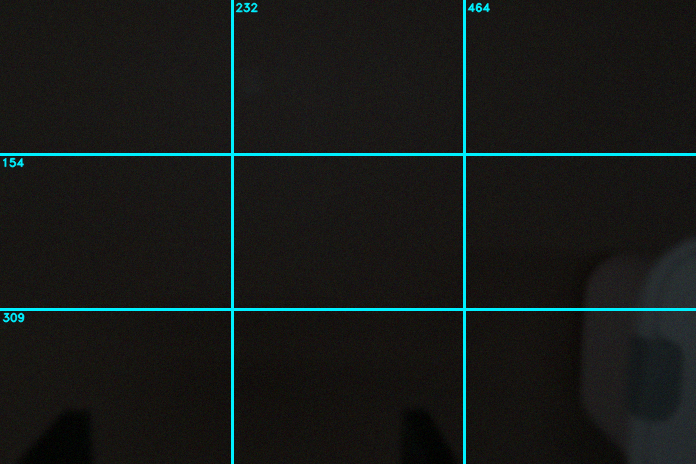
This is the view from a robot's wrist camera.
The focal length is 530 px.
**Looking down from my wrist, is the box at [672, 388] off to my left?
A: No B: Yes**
A: No

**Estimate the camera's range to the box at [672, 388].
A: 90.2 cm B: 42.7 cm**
B: 42.7 cm

